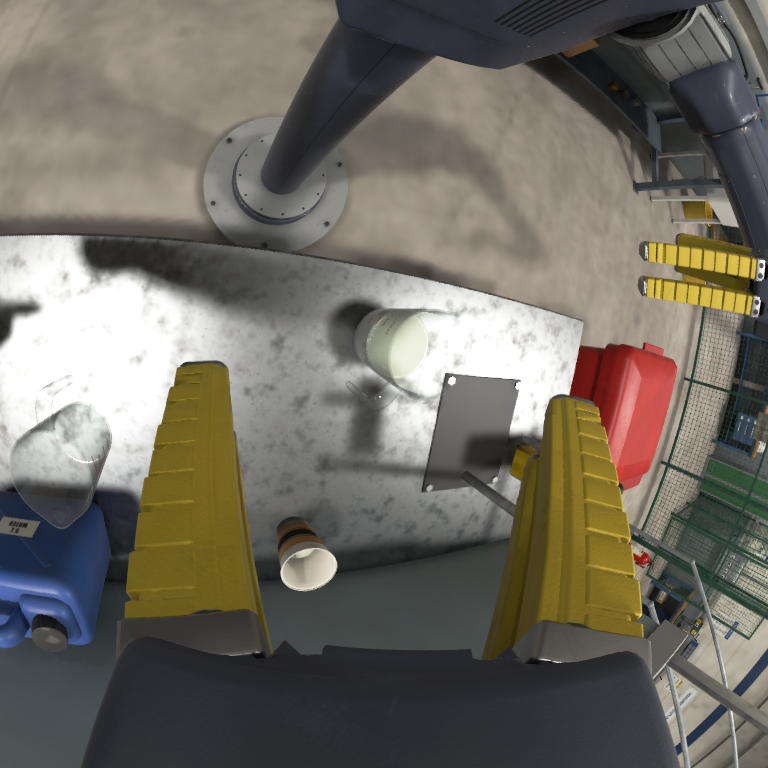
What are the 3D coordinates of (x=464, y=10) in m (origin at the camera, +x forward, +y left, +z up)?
(0.219, -0.075, 0.348)

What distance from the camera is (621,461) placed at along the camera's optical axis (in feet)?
3.40

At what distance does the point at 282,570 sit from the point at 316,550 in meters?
0.10

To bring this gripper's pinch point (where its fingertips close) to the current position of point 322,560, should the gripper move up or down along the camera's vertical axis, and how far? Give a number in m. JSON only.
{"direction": "down", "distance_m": 0.277}

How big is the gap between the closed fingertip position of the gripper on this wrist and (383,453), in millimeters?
521

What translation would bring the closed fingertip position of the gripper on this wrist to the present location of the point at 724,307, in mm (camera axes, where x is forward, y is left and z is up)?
(61, -270, 77)

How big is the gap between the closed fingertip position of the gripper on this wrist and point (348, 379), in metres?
0.45

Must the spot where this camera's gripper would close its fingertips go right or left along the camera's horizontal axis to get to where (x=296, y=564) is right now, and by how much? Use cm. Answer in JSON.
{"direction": "left", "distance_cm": 15.0}

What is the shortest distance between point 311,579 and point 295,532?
8.5 cm

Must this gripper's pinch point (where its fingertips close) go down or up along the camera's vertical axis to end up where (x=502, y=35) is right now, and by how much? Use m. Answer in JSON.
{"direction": "up", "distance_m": 0.376}

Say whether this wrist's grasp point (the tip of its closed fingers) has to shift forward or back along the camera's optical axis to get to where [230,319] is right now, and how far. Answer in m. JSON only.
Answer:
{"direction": "forward", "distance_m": 0.347}

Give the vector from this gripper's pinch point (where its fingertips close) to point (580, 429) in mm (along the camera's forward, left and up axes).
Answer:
(-34, -64, 1)

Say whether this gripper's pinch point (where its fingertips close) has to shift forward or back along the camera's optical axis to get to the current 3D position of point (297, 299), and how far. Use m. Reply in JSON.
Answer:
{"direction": "forward", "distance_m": 0.381}

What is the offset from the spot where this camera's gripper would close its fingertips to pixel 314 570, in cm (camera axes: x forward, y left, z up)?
(41.7, 11.7, -29.4)

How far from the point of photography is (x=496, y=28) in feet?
0.79

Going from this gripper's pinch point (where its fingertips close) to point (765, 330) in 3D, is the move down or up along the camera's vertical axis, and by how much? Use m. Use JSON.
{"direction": "up", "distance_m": 0.062}

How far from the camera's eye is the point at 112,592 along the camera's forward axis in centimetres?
46.0

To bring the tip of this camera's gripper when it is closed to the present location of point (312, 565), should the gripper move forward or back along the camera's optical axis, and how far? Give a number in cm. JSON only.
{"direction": "forward", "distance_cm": 42.7}

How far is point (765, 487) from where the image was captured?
3499 mm

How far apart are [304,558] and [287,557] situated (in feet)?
0.31
